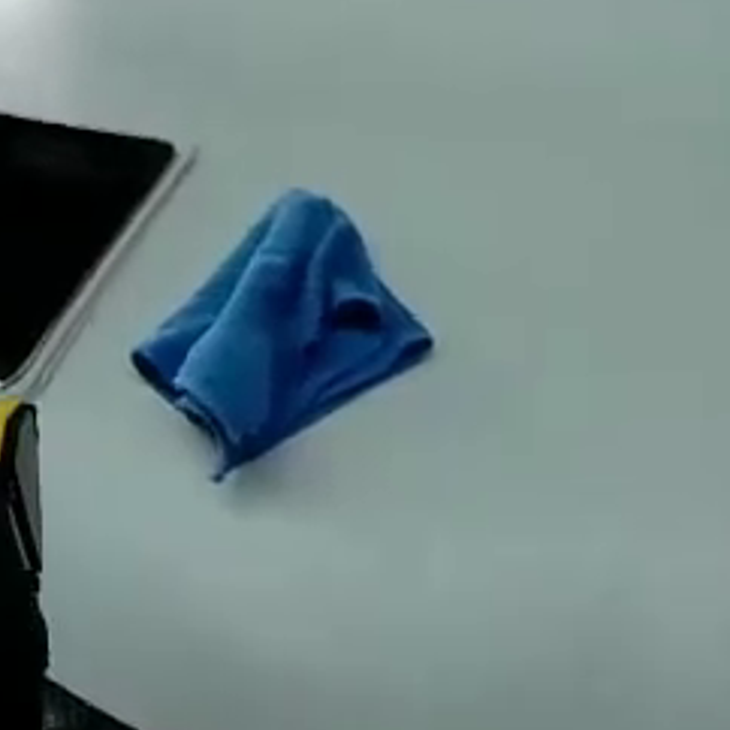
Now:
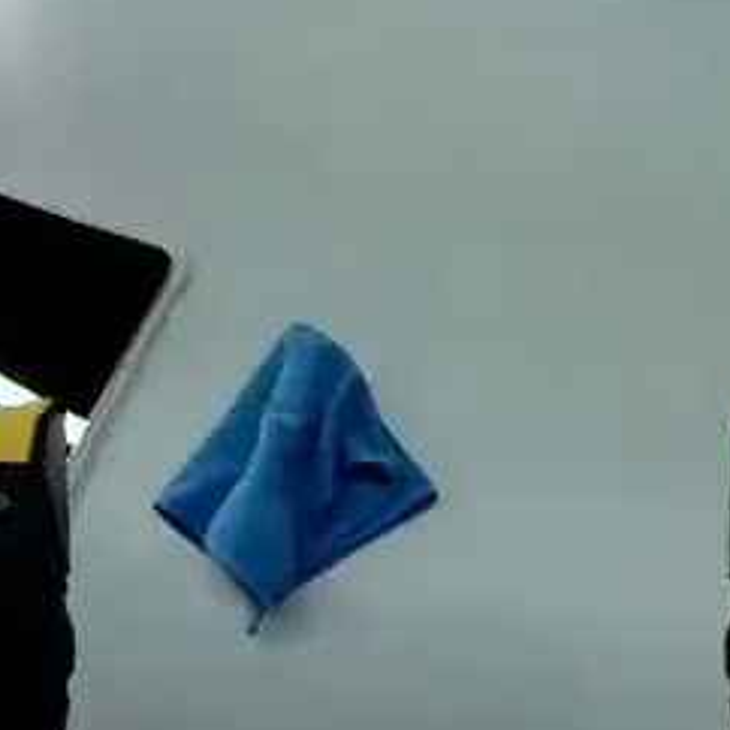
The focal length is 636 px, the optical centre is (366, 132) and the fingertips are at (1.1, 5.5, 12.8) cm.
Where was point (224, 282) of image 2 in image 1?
[230, 166]
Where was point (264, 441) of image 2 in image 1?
[247, 278]
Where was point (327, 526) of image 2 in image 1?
[309, 371]
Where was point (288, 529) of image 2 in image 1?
[266, 363]
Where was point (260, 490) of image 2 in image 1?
[240, 321]
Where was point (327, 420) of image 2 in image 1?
[314, 262]
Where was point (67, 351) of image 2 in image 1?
[65, 231]
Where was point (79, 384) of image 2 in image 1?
[74, 260]
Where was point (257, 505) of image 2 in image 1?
[236, 334]
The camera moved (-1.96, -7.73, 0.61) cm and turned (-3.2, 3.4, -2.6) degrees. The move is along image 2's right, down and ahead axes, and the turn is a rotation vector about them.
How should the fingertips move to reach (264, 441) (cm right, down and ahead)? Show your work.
Match in image 1: (247, 278)
Lens distortion: too large to triangulate
Depth ≈ 21.5 cm
Right of the camera ≈ -3.8 cm
Down from the camera ≈ 11.5 cm
Offset = (right, down, depth) − fingertips = (-3.8, 11.5, 21.5) − (1.1, 5.5, 12.8) = (-4.9, 6.0, 8.7) cm
Would closing now pinch that exact spot? no
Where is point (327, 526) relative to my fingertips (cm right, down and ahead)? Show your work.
Match in image 1: (309, 371)
Lens distortion: too large to triangulate
Depth ≈ 20.3 cm
Right of the camera ≈ -1.5 cm
Down from the camera ≈ 14.6 cm
Offset = (right, down, depth) − fingertips = (-1.5, 14.6, 20.3) − (1.1, 5.5, 12.8) = (-2.6, 9.1, 7.5) cm
Would closing now pinch that exact spot? no
